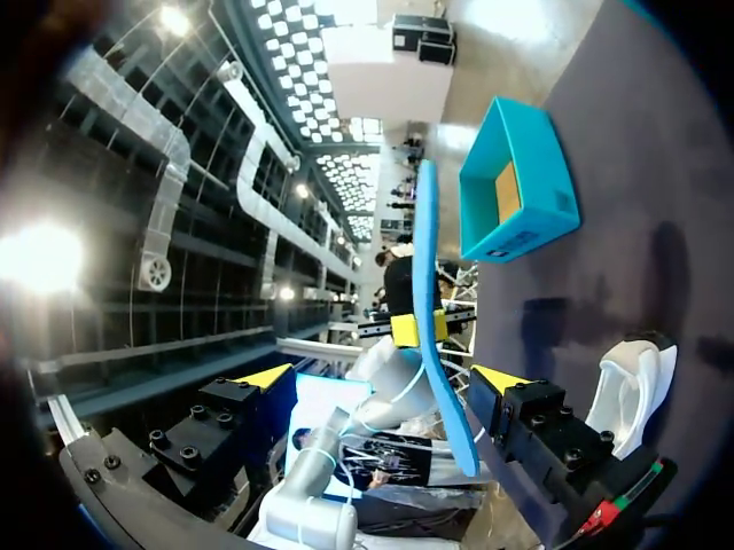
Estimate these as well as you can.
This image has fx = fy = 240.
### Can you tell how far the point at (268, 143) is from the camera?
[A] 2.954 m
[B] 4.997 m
[B]

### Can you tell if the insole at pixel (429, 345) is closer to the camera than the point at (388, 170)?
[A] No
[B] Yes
[B]

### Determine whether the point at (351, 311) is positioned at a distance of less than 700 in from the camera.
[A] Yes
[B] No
[A]

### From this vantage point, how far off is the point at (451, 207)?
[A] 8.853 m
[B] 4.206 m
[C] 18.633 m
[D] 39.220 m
[B]

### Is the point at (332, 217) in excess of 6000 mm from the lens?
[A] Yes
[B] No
[A]

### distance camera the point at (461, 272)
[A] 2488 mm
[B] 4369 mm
[A]

